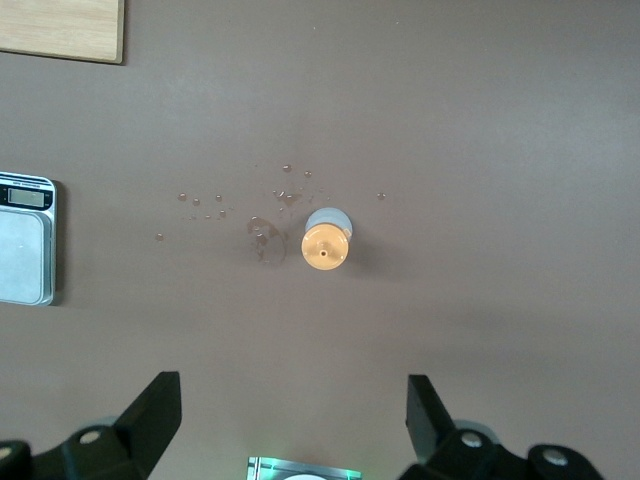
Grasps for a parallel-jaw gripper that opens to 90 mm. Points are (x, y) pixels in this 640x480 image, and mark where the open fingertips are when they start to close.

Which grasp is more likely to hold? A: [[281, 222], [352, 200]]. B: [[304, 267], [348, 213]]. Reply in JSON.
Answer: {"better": "B", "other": "slips"}

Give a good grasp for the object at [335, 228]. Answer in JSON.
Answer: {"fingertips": [[295, 236], [356, 249]]}

